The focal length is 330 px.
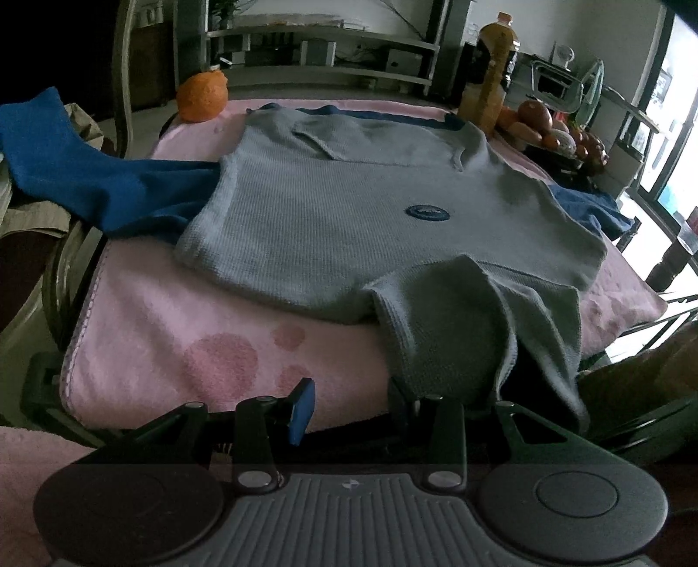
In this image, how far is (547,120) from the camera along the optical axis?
1.711 ft

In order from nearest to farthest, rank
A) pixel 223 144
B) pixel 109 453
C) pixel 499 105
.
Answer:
pixel 109 453 → pixel 223 144 → pixel 499 105

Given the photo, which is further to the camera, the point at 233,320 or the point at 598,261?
the point at 598,261

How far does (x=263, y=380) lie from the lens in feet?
0.634

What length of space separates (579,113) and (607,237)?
181.2cm

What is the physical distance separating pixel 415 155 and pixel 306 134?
6.28 inches

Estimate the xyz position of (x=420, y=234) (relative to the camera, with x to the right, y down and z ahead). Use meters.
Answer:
(0.065, -0.071, 0.301)

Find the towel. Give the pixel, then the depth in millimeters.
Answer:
(174, 331), 204 millimeters

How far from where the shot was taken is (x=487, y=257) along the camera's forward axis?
0.296 meters

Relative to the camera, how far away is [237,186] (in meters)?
0.298

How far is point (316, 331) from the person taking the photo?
0.729 feet

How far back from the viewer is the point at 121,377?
0.572 feet

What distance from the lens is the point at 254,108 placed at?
50.4 centimetres

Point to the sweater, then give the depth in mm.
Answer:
(371, 209), 316 mm

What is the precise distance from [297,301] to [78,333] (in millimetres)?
180

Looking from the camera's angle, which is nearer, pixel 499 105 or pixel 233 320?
pixel 233 320

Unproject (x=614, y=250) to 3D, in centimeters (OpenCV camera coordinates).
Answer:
(42.5, -9.6, 39.5)

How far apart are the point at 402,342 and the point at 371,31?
251.3cm

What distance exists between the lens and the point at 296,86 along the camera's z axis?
1.906 m
